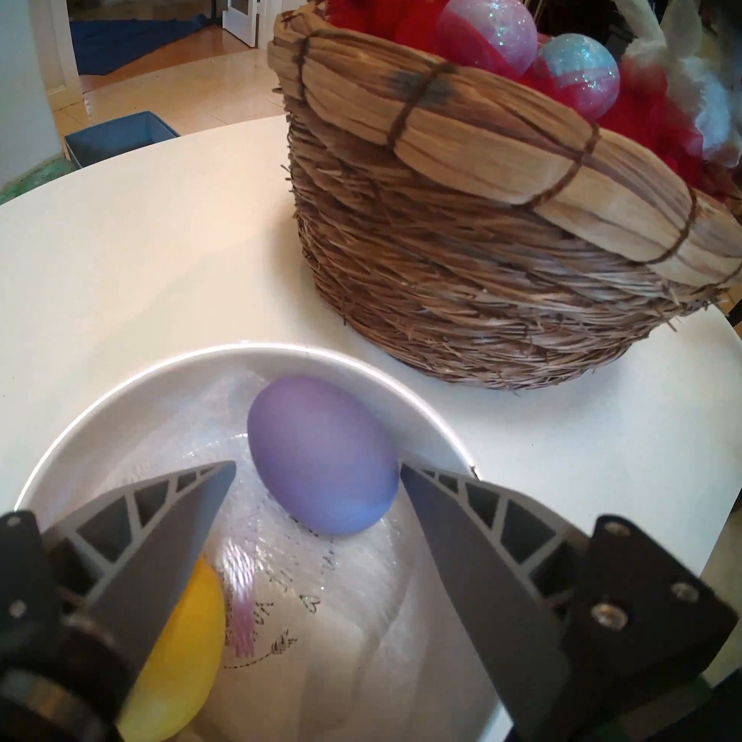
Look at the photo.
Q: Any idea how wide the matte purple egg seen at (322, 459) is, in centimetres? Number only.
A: 5.4
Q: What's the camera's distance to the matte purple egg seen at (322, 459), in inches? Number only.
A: 4.3
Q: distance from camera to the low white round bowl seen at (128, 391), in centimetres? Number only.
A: 10.8
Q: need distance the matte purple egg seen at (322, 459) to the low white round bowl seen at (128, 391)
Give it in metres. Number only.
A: 0.063
